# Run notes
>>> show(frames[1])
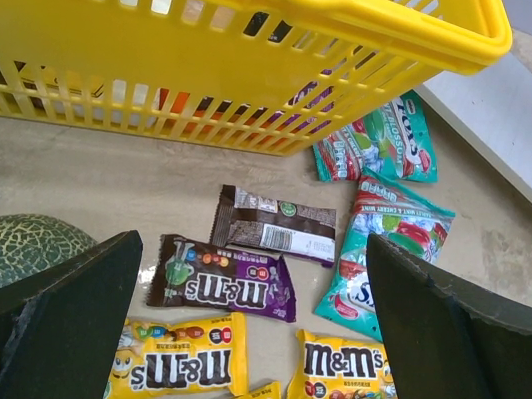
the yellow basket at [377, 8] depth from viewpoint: 0.185 metres.
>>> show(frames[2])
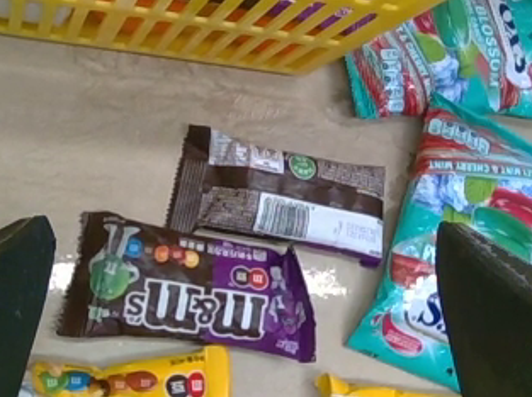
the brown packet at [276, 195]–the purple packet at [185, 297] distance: 0.074 metres.
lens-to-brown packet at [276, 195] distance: 0.364 metres.
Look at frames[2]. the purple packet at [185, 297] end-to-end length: 0.123 metres.
